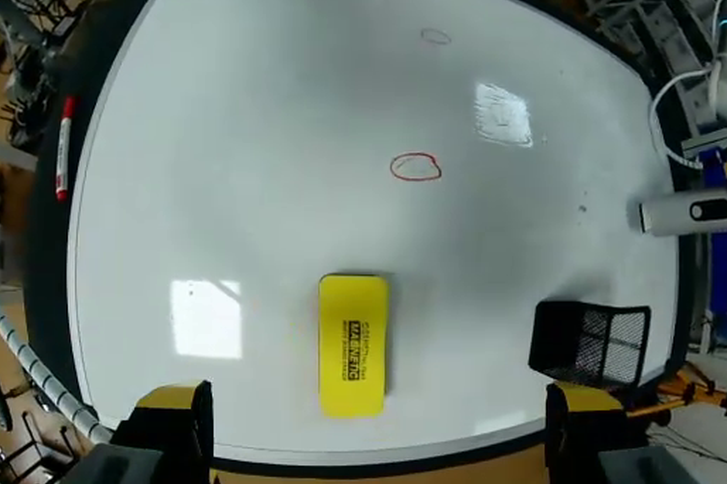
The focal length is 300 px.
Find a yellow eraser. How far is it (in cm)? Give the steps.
Pixel: (351, 300)
Edges: (318, 346), (385, 346)
Apparent span = 385 - 318 = 67 px
True span ≈ 4.8 cm
Distance = focal length · true span / apparent span = 300 · 4.8 / 67 = 21.5 cm
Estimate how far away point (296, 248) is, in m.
0.23
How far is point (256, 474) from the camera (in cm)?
21.6
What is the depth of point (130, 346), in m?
0.19
